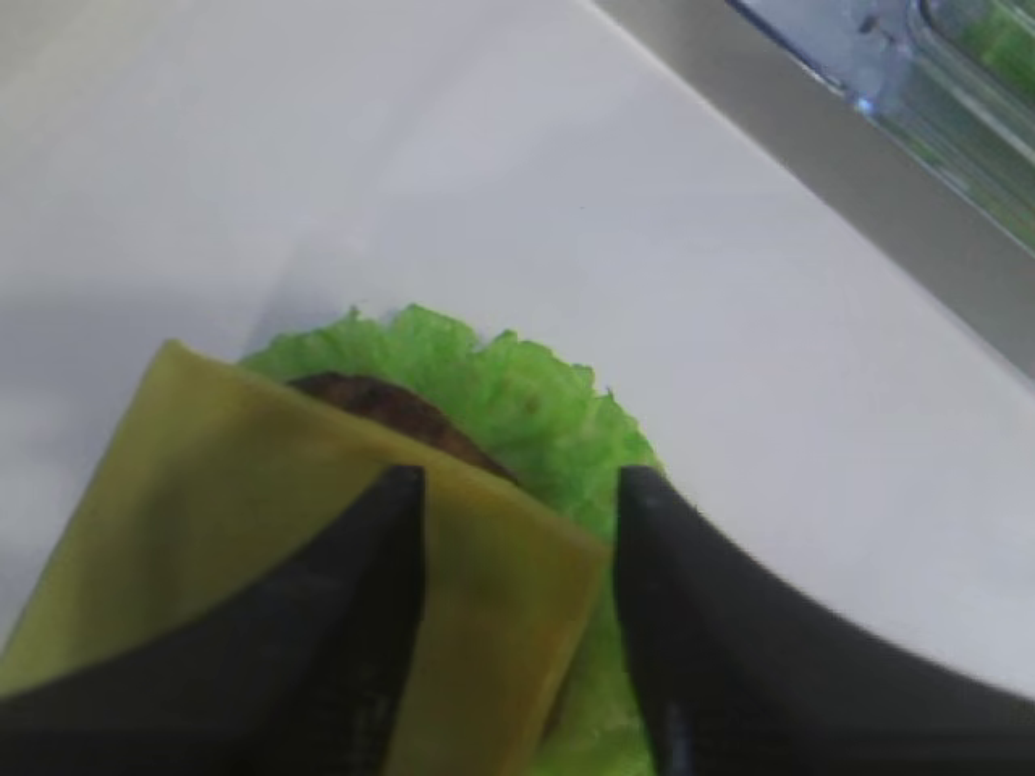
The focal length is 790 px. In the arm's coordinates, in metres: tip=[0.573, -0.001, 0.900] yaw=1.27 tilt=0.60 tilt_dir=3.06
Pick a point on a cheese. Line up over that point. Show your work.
Cheese: at (291, 532)
Where the gripper would land: (533, 525)
Error right in the picture ≈ -0.043 m
Error up in the picture ≈ -0.001 m
Picture right, in the arm's axes = (cos(yaw), sin(yaw)) = (cos(1.27), sin(1.27)) = (0.296, 0.955)
Picture up, in the arm's axes = (-sin(yaw), cos(yaw)) = (-0.955, 0.296)
Move = error right × picture right + error up × picture up = -0.043 × (0.296, 0.955) + (-0.001) × (-0.955, 0.296) = (-0.012, -0.041) m
New position = tip + move = (0.573, -0.001) + (-0.012, -0.041) = (0.561, -0.042) m
Length of the move = √((-0.012)² + (-0.041)²) = 0.043 m
Lined up to begin with (within 0.02 m)? 0.043 ≥ 0.02, so no
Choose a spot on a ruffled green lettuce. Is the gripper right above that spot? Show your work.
Ruffled green lettuce: at (534, 404)
Where the gripper would land: (533, 525)
Error right in the picture ≈ -0.002 m
Error up in the picture ≈ 0.024 m
Picture right, in the arm's axes = (cos(yaw), sin(yaw)) = (cos(1.27), sin(1.27)) = (0.296, 0.955)
Picture up, in the arm's axes = (-sin(yaw), cos(yaw)) = (-0.955, 0.296)
Move = error right × picture right + error up × picture up = -0.002 × (0.296, 0.955) + 0.024 × (-0.955, 0.296) = (-0.024, 0.005) m
New position = tip + move = (0.573, -0.001) + (-0.024, 0.005) = (0.549, 0.004) m
Length of the move = √((-0.024)² + 0.005²) = 0.025 m
Lined up (within 0.02 m)? 0.025 ≥ 0.02, so no
